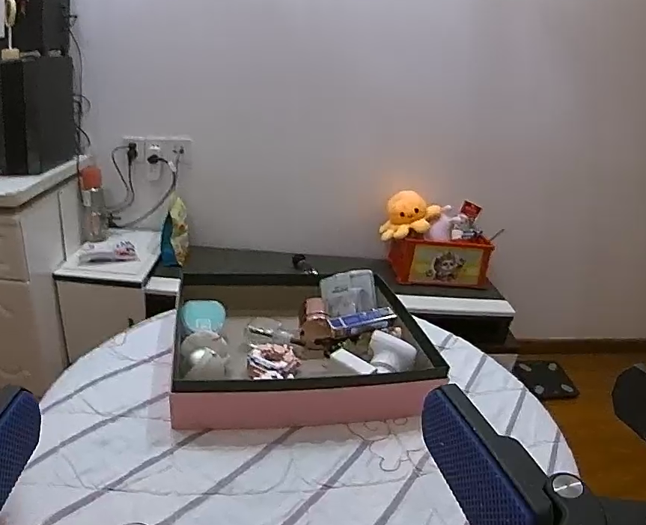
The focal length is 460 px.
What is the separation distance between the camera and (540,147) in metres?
1.63

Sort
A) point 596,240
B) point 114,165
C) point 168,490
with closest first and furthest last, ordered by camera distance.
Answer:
1. point 168,490
2. point 114,165
3. point 596,240

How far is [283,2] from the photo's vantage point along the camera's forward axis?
137.1 cm

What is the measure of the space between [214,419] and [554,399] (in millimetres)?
1676

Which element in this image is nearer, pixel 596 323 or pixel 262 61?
pixel 262 61

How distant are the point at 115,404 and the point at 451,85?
4.939 ft

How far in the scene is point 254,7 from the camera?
4.490ft

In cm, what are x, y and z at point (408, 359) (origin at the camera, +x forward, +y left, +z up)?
(50.3, -9.8, -10.7)

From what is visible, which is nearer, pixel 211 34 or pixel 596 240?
pixel 211 34

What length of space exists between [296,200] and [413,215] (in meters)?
0.42

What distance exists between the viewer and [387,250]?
172.9 cm

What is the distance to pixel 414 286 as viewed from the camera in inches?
60.58

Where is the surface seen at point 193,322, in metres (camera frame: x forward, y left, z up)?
(0.525, 0.151, -0.071)

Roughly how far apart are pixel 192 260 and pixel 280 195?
0.39 m

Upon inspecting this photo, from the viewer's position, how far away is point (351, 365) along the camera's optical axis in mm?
481

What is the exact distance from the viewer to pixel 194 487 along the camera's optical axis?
34.6cm

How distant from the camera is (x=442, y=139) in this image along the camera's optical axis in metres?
1.59

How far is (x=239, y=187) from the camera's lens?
62.88 inches

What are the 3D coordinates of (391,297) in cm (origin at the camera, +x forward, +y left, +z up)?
(62.0, -9.3, -4.7)

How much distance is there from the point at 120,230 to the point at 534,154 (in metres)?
1.61

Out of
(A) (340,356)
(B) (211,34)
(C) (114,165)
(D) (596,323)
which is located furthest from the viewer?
(D) (596,323)

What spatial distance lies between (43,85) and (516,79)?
1.64 metres

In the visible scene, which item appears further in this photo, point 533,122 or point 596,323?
point 596,323
